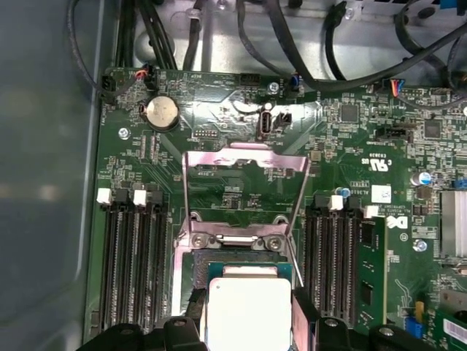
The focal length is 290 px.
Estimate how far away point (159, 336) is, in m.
0.106
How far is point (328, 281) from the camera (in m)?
0.181
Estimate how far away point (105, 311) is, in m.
0.175
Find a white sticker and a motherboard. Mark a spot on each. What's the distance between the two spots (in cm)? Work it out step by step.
White sticker: at (380, 191), depth ≈ 19.0 cm
Motherboard: at (253, 177), depth ≈ 18.7 cm
Difference across the image ≈ 8.5 cm
Depth difference = 19.0 − 18.7 = 0.3 cm
Total distance = √(difference across the image² + depth difference²) = √(8.5² + 0.3²) = 8.5 cm
